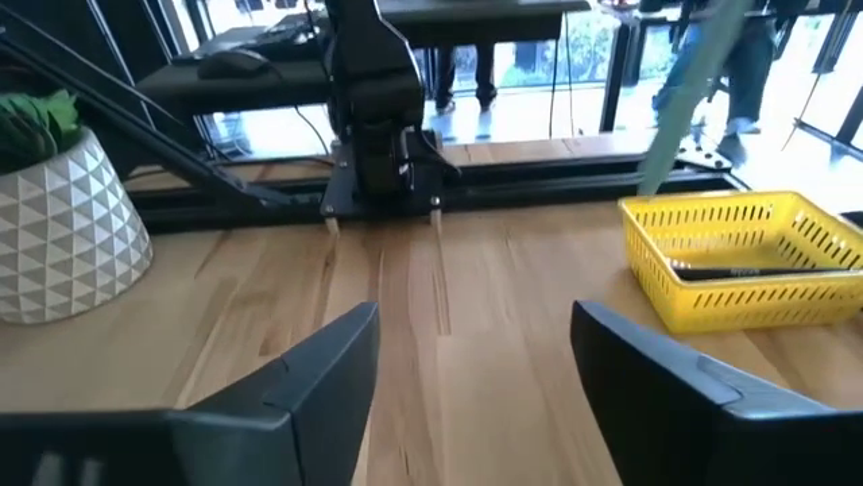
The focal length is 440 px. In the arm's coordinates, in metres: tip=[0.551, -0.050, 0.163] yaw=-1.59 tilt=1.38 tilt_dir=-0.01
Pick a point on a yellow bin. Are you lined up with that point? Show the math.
Yellow bin: at (745, 257)
Where the gripper would land if lowered straight down: below the picture
Error right in the picture ~ 0.248 m
Error up in the picture ~ 0.232 m
Picture right, in the arm's axes = (cos(yaw), sin(yaw)) = (cos(-1.59), sin(-1.59)) = (-0.019, -1.000)
Picture up, in the arm's axes = (-sin(yaw), cos(yaw)) = (1.000, -0.019)
Move = error right * picture right + error up * picture up = 0.248 * (-0.019, -1.000) + 0.232 * (1.000, -0.019) = (0.227, -0.252) m
Goal = tip + move = (0.551, -0.050) + (0.227, -0.252) = (0.778, -0.302) m
Length of the move = sqrt(0.227**2 + (-0.252)**2) = 0.339 m
Lined up (within 0.02 m)? 0.339 >= 0.02, so no
